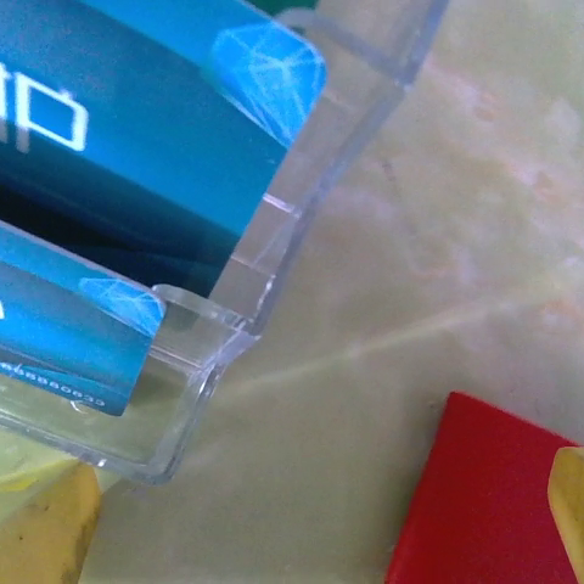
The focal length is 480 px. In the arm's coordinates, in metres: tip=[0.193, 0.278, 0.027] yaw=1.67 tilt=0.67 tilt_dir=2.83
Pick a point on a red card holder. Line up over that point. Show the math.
Red card holder: pixel (476, 499)
Where the gripper would land: (298, 462)
Offset right in the image ≈ 0.045 m
Offset up in the image ≈ -0.013 m
Image right, in the arm's axes = (cos(yaw), sin(yaw)) = (cos(1.67), sin(1.67)) = (-0.099, 0.995)
Image up, in the arm's axes = (-sin(yaw), cos(yaw)) = (-0.995, -0.099)
Move = offset right · image right + offset up · image up = 0.045 · (-0.099, 0.995) + (-0.013) · (-0.995, -0.099) = (0.008, 0.046) m
New position = tip + move = (0.193, 0.278) + (0.008, 0.046) = (0.201, 0.324) m
Distance to move = √(0.008² + 0.046²) = 0.047 m
Lined up before moving (within 0.02 m)? 0.047 ≥ 0.02, so no
